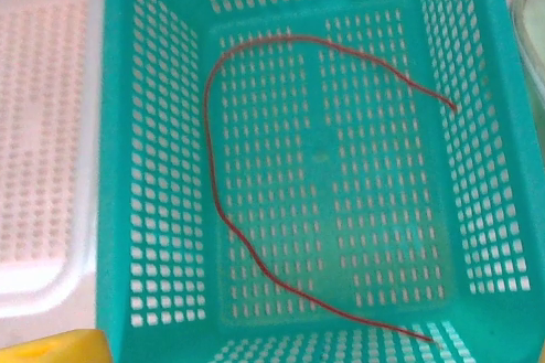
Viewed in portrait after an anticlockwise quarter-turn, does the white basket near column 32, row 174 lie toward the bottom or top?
bottom
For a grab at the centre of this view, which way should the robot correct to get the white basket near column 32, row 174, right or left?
left
